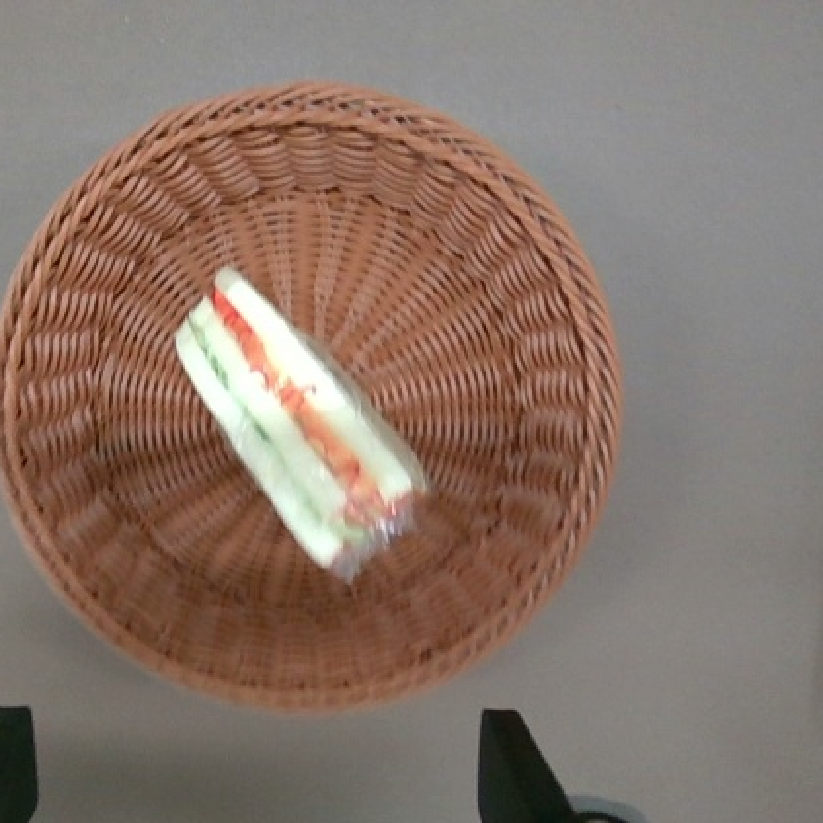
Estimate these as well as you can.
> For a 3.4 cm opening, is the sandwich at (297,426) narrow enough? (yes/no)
no
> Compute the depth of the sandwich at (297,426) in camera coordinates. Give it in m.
I'd say 0.304 m.
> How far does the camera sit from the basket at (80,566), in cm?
It's roughly 37.5 cm from the lens.
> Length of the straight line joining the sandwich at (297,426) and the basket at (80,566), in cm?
Roughly 14.6 cm.
